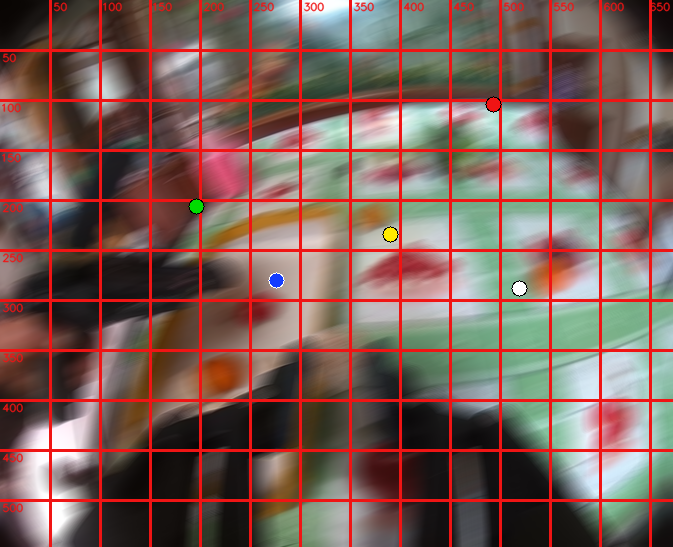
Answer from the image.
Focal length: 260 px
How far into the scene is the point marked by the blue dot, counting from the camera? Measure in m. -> 0.288 meters
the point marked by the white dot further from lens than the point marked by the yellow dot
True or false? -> False
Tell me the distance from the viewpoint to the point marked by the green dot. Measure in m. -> 1.349 meters
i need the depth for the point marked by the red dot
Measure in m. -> 0.391 meters
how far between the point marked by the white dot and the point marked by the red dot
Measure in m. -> 0.467 meters
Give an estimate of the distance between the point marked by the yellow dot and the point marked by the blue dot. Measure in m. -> 0.141 meters
